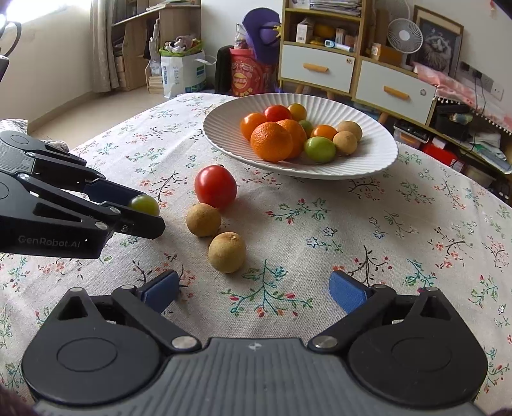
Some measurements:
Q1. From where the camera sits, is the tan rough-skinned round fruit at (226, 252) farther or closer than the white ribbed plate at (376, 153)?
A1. closer

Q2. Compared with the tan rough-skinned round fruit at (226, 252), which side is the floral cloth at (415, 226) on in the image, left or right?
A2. right

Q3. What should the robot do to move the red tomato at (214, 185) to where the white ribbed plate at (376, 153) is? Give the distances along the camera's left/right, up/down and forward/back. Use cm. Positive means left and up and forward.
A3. -15.1, +4.0, +3.4

